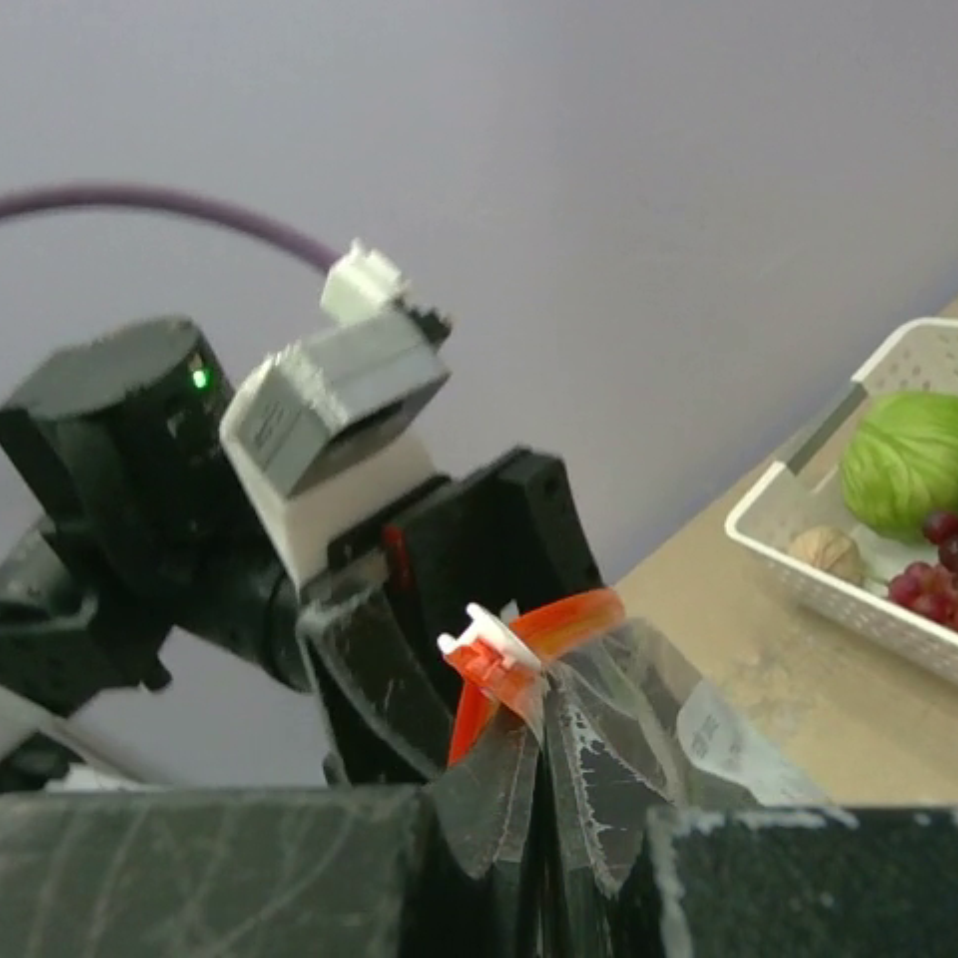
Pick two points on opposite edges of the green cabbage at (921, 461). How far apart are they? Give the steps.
Real size ≈ 8.4 cm
Endpoints: (921, 392), (921, 523)
Apparent size = 523 - 392 = 131 px
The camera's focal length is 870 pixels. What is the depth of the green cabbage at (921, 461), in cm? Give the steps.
Depth = focal length × real size / apparent size = 870 × 8.4 / 131 = 55.8 cm
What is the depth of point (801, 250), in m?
0.705
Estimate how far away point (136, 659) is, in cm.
31.1
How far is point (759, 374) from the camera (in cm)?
74.0
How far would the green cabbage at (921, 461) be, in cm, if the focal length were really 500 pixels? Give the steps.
Depth = focal length × real size / apparent size = 500 × 8.4 / 131 = 32.1 cm
